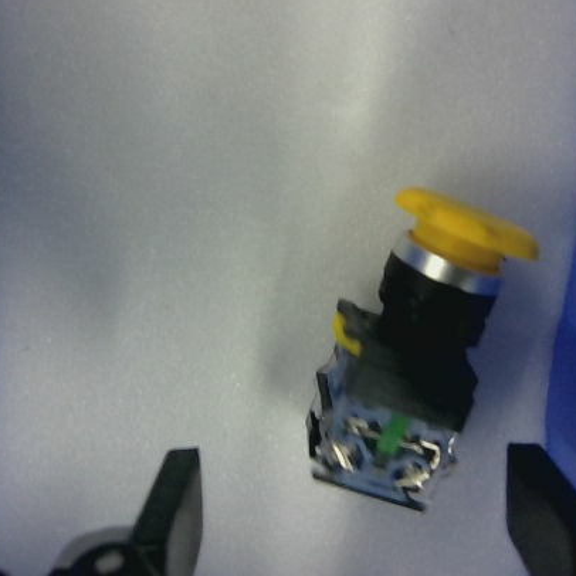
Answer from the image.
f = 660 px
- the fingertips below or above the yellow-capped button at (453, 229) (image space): below
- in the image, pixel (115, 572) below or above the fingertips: below
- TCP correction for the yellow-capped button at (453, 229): right 25mm, up 59mm
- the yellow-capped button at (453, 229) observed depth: 163mm
